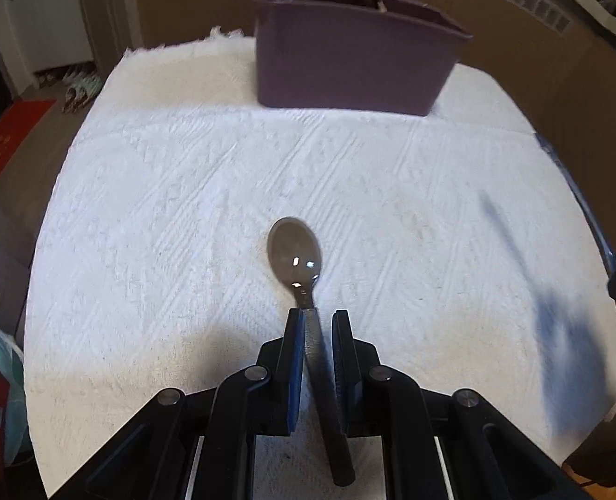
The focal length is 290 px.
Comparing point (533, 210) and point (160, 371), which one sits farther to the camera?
point (533, 210)

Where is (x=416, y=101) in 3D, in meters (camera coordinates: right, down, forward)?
(0.105, -0.145, 0.239)

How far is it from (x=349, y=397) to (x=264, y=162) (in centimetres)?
17.3

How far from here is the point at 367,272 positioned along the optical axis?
17.6 cm

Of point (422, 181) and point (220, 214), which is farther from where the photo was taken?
point (422, 181)

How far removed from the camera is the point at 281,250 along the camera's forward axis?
0.162 metres

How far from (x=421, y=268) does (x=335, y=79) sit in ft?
0.553

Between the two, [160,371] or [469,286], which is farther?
[469,286]

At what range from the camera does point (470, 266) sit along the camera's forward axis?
0.614 ft

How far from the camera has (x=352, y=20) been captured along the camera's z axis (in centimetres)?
15.8

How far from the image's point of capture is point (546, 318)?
0.573 feet

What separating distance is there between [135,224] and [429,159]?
0.796 feet

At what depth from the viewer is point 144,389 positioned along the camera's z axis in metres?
0.129

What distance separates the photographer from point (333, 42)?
0.177 m

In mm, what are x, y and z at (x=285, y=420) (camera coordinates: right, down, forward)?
(-7, 47, 69)

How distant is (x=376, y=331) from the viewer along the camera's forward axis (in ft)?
0.524

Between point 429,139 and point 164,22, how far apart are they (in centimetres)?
97.0

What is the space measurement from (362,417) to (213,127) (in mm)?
229

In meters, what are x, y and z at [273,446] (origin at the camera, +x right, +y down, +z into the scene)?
(-0.020, 0.104, 0.125)

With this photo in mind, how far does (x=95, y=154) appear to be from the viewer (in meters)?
0.193

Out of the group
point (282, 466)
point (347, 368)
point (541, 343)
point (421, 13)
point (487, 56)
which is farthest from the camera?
point (487, 56)

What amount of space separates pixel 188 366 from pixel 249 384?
0.276 ft

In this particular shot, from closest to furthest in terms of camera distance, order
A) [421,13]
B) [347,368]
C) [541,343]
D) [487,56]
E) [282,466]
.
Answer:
1. [347,368]
2. [282,466]
3. [541,343]
4. [421,13]
5. [487,56]
